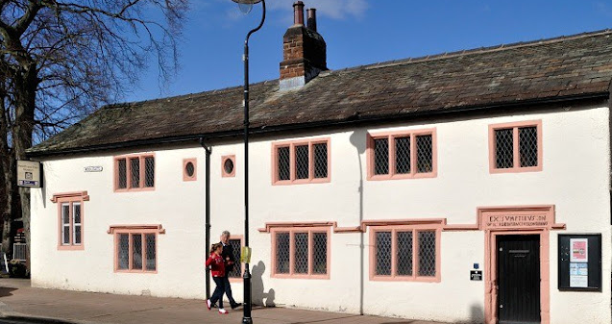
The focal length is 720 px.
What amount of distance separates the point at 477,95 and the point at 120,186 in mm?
10889

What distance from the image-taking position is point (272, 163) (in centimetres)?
1779

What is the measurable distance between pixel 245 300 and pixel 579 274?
6.37 metres

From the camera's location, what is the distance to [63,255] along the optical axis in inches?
859

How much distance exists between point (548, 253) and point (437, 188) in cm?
264

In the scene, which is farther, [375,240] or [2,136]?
[2,136]

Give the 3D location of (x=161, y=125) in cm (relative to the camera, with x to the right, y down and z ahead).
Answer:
(-418, -106, 2084)

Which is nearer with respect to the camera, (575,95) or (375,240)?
(575,95)

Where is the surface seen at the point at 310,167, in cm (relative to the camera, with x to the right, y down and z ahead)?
(12, 14, 1719)

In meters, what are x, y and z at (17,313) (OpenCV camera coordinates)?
(-6.54, 3.44, 16.33)

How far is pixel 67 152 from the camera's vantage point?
71.6 ft

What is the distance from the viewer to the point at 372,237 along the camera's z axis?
16.1 m

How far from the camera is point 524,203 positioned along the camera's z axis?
46.7 feet

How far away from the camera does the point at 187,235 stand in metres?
19.2

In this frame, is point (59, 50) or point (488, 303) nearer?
point (488, 303)

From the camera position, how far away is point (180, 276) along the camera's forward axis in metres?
19.2

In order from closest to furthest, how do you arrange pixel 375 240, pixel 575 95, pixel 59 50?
pixel 575 95, pixel 375 240, pixel 59 50

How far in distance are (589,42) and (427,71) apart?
385cm

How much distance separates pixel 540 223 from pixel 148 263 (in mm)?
10944

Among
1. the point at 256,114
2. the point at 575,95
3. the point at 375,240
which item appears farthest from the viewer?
the point at 256,114

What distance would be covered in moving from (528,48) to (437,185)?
14.9 feet

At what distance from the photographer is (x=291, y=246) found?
1735 cm

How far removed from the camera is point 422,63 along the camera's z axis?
61.5 feet
